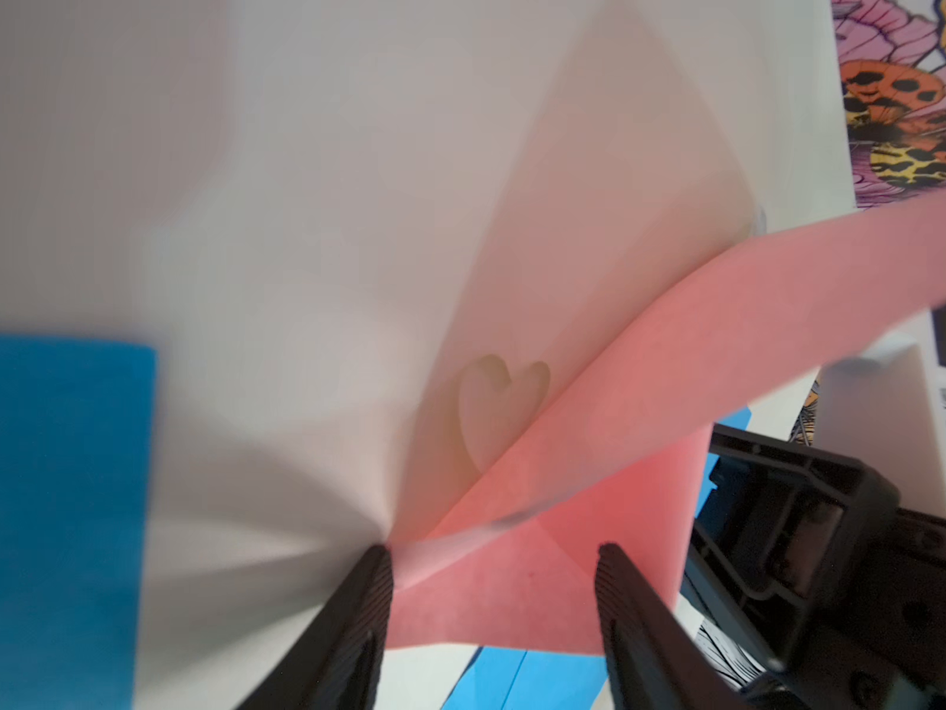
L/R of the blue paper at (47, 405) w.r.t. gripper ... Left.
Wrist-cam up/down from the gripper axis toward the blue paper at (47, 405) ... Up.
